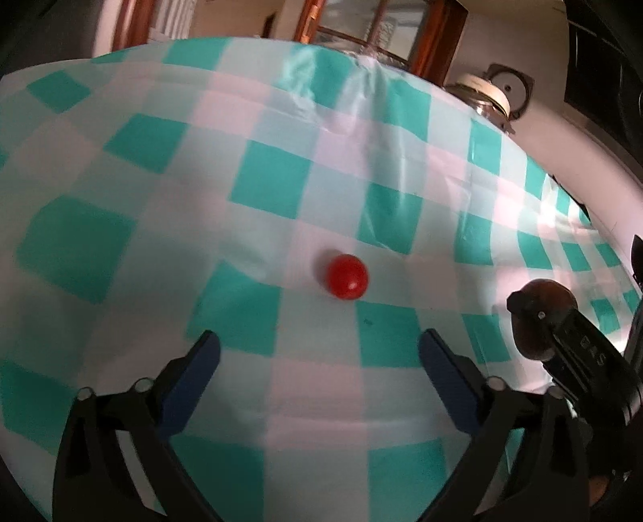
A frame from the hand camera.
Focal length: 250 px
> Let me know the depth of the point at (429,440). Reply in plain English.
The depth is 0.116 metres.
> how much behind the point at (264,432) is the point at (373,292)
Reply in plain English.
Around 0.094 metres, I think.
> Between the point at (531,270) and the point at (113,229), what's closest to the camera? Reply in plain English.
the point at (113,229)
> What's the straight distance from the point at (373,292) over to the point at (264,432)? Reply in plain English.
I get 0.135 metres.
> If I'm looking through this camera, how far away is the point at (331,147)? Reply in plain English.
About 0.203 metres.
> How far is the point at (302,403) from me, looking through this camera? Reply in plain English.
Around 0.122 metres.
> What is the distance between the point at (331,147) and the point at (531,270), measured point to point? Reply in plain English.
0.278 metres or so.
